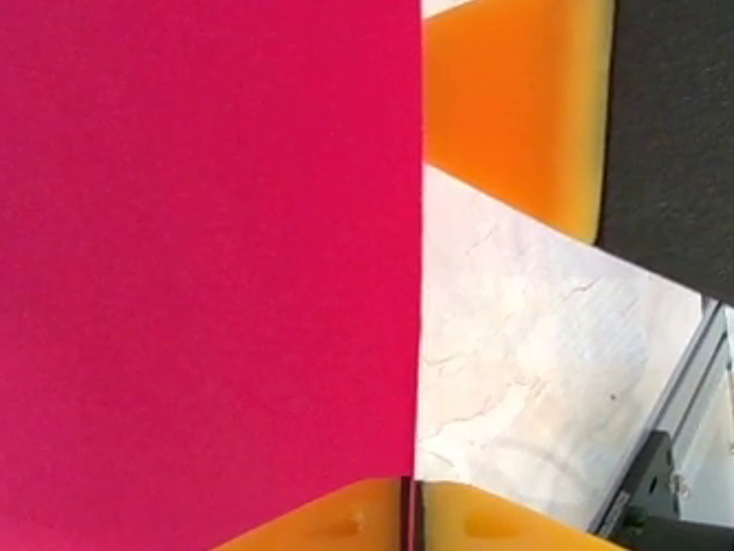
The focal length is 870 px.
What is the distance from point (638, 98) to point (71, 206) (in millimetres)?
132

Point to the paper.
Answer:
[67,115]

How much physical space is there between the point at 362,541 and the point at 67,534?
139mm

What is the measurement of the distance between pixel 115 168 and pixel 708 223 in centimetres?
13.7

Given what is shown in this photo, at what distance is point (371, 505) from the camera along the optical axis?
8.4cm

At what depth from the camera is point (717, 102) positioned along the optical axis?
0.320 ft

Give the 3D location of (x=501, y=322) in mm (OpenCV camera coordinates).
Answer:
(58, 20, 373)

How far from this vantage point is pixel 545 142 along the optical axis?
0.104 meters

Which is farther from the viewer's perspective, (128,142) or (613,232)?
(128,142)

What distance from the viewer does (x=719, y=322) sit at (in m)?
0.696

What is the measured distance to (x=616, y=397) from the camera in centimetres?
49.7

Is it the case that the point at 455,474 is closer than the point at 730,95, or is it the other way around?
the point at 730,95

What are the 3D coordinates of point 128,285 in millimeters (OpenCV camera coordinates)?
(-54, 2, 202)

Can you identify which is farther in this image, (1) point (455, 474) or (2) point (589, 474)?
(2) point (589, 474)

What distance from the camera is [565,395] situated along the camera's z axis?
43.3 centimetres

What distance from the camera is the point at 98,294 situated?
0.644 feet

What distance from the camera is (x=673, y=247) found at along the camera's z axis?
0.102 metres
